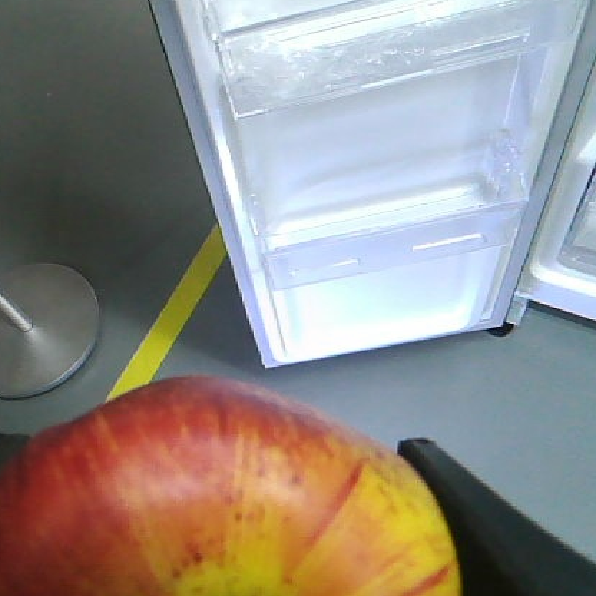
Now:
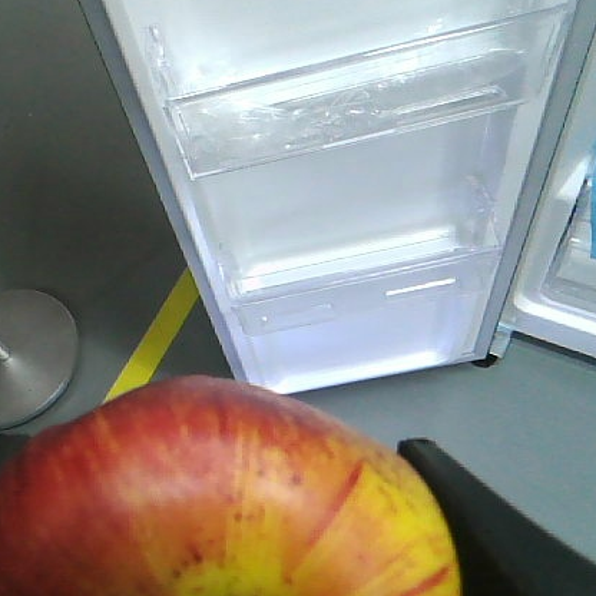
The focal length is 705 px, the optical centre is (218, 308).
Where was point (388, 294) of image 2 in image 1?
[415, 249]
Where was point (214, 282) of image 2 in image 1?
[244, 236]
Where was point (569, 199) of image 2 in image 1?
[588, 163]
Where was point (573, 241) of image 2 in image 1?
[591, 205]
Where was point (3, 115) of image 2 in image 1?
[23, 95]
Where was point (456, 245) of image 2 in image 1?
[480, 202]
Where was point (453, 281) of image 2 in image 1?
[478, 236]
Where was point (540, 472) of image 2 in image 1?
[556, 435]
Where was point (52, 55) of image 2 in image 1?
[70, 37]
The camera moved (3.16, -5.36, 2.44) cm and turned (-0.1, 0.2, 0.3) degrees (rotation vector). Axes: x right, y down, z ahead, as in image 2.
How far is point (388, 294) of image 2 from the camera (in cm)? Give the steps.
In image 1: (415, 249)
Lens distortion: small
Without the rotation = (415, 249) rotated by (0.1, -0.2, -0.3) degrees = (412, 247)
Parallax in y = 247 − 294 = -47 px
Pixels from centre = 247 − 308 = -61 px
Depth = (focal length × move down − pixels from centre × move ahead) / parallax = (705 × (-5.36) − (-61) × 2.44) / (-47) = (-3778.8 − (-148.84)) / (-47) = -3629.96 / (-47) = 77.2 cm
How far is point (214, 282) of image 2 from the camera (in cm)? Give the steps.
In image 1: (244, 236)
Lens distortion: small
Without the rotation = (244, 236) rotated by (0.1, -0.2, -0.3) degrees = (241, 235)
Parallax in y = 235 − 282 = -47 px
Pixels from centre = 235 − 308 = -73 px
Depth = (focal length × move down − pixels from centre × move ahead) / parallax = (705 × (-5.36) − (-73) × 2.44) / (-47) = (-3778.8 − (-178.12)) / (-47) = -3600.68 / (-47) = 76.6 cm
